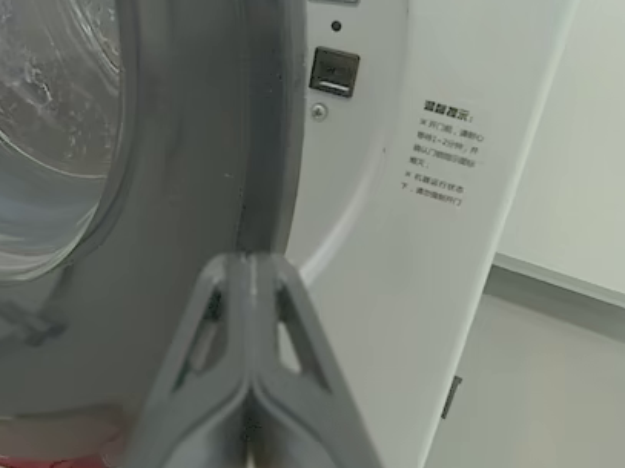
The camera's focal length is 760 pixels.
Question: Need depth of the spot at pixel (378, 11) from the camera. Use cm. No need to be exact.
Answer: 35 cm

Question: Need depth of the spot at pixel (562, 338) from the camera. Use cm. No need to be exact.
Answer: 108 cm

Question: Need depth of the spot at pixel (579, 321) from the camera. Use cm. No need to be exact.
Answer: 112 cm

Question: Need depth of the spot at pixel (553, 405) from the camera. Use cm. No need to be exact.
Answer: 93 cm

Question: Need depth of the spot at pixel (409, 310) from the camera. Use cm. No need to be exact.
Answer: 39 cm

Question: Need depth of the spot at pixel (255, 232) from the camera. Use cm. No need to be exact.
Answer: 28 cm

